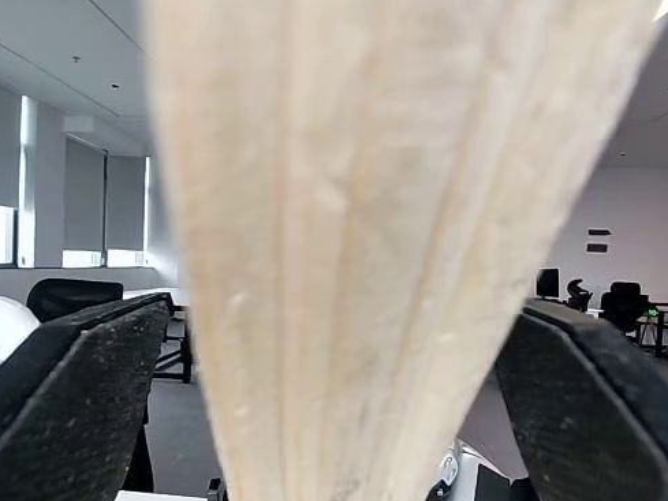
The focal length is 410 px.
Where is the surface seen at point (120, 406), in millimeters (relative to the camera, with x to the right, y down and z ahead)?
(-40, 30, 75)

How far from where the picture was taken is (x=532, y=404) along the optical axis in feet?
0.253

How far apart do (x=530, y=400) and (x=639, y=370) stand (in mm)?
21

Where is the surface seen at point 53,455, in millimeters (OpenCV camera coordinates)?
(-38, 28, 54)

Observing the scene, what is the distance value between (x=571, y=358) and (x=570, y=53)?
0.149ft

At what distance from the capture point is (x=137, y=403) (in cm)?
8.2

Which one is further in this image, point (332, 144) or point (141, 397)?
point (141, 397)

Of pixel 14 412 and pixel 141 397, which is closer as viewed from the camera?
pixel 14 412

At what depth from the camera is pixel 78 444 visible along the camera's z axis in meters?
0.060

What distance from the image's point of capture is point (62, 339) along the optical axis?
0.063 metres

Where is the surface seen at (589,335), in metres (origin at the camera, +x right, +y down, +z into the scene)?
(0.041, 0.014, 0.068)

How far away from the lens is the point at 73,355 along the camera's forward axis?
6.1 cm

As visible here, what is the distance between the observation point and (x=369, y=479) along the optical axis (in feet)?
0.254

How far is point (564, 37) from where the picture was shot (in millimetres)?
41

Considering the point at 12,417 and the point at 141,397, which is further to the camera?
the point at 141,397

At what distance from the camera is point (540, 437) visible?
2.97 inches

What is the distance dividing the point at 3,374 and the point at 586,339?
88 millimetres

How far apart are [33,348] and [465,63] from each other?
7.2 centimetres

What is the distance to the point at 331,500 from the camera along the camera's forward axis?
8.0cm

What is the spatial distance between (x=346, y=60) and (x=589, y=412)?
0.194 feet

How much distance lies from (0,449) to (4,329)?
3.419 ft
